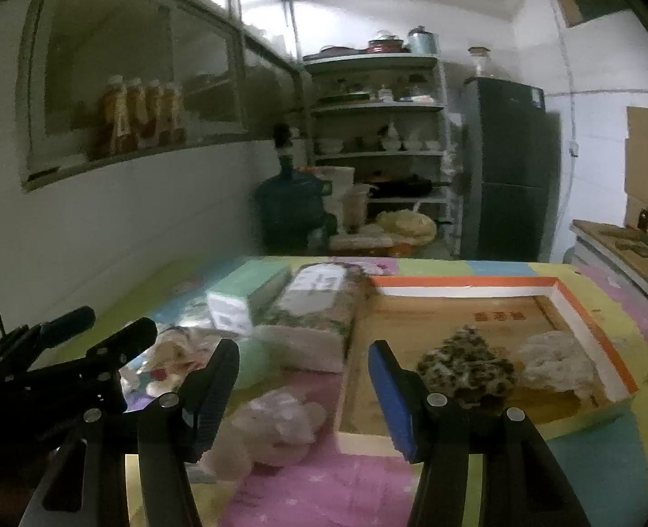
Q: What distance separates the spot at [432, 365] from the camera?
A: From where the picture was taken, the spot at [432, 365] is about 20.7 centimeters away.
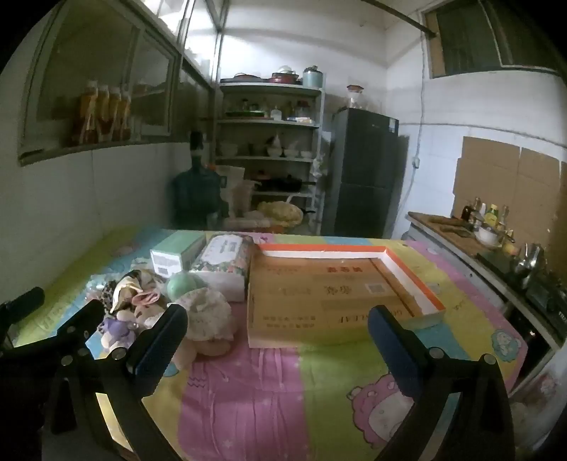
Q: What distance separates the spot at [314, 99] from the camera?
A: From where the picture was taken, the spot at [314, 99] is about 194.1 centimeters away.
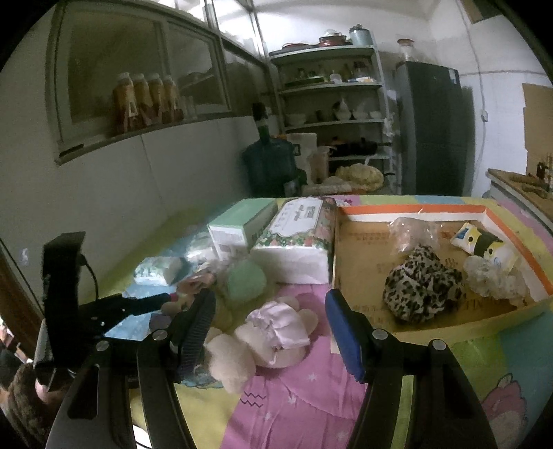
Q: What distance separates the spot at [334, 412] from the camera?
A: From where the picture was taken, the spot at [334, 412] is about 11.2 centimeters away.
